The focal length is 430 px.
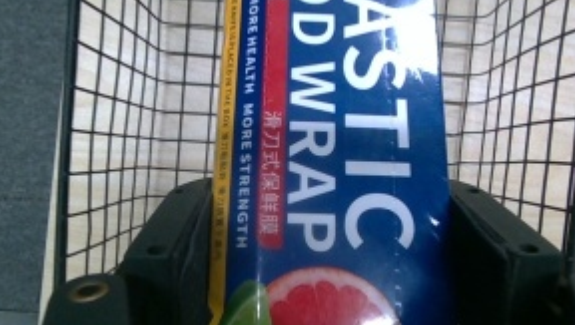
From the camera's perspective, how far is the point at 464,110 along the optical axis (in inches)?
7.95

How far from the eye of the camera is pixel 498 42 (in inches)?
7.98

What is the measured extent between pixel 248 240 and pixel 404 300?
3.1 centimetres

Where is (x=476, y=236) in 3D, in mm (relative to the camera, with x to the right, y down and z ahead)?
(34, 13, 78)

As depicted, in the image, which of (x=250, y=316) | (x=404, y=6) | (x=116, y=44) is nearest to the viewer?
(x=250, y=316)

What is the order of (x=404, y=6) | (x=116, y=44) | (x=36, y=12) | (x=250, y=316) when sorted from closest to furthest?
(x=250, y=316) → (x=404, y=6) → (x=116, y=44) → (x=36, y=12)

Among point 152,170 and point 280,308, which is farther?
point 152,170

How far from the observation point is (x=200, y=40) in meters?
0.201

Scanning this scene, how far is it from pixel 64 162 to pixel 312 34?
0.083m

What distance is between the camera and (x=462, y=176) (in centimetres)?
20.3

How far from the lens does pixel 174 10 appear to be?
200 mm

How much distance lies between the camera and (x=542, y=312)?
69 mm

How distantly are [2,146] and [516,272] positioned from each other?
1018mm

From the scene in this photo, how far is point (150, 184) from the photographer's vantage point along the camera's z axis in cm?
20.1

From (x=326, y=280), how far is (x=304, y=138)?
28mm

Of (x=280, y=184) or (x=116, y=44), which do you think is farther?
(x=116, y=44)

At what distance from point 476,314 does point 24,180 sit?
3.223 feet

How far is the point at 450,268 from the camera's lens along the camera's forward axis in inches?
3.30

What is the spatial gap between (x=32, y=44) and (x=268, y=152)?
963mm

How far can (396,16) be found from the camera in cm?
9.8

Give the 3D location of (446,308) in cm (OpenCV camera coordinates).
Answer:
(3.0, 2.8, 8.1)

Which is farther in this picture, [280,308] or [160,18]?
[160,18]

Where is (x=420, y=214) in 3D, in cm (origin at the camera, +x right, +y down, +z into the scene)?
(2.6, 1.0, 8.6)
